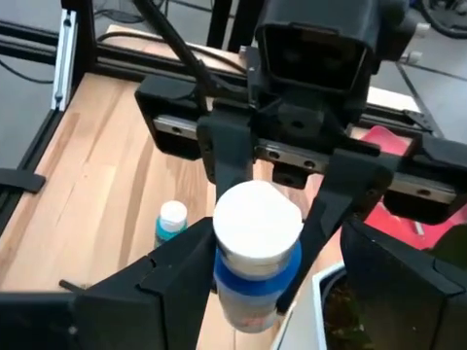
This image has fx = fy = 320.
### Drawing a vertical divider line midway between the white cap @ 173,213 and the paint bottle @ 257,217, which side of it is the white cap @ 173,213 on, left or right?
a) left
b) right
a)

### If you extend the line from the paint bottle @ 257,217 through the white cap @ 173,213 beyond the white cap @ 173,213, does it keep heading right or left horizontally?
a) left
b) right
a)

### Would an on-camera flash light the paint bottle @ 257,217 more strongly than the white cap @ 173,213?
a) no
b) yes
b)

